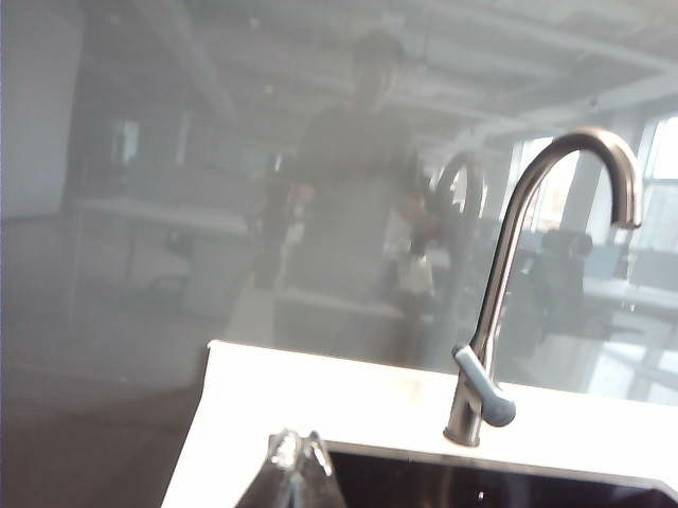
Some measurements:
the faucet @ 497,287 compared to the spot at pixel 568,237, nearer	faucet @ 497,287
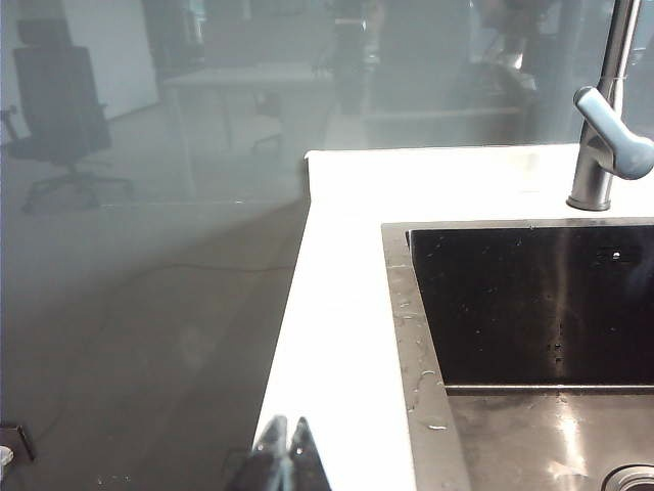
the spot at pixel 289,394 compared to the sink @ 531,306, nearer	spot at pixel 289,394
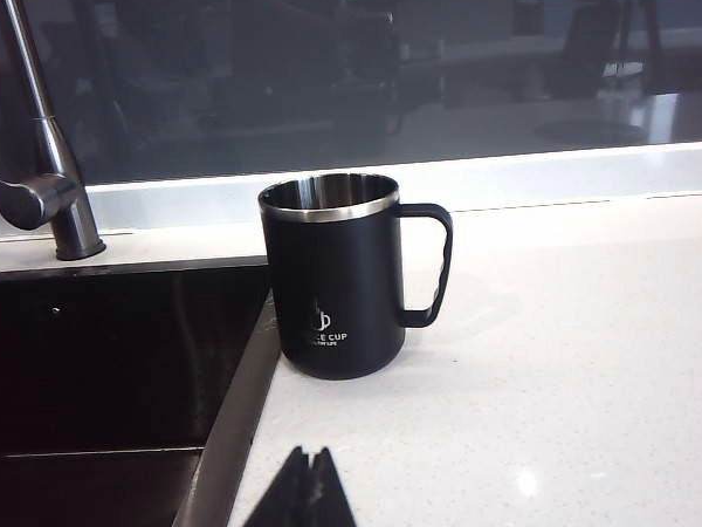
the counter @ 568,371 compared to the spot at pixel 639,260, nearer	counter @ 568,371
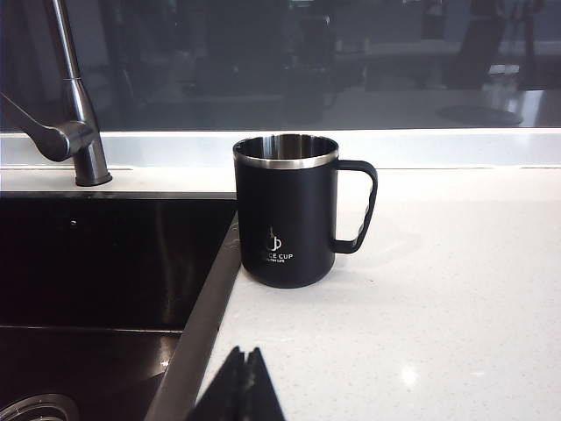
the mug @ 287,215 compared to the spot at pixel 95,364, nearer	mug @ 287,215
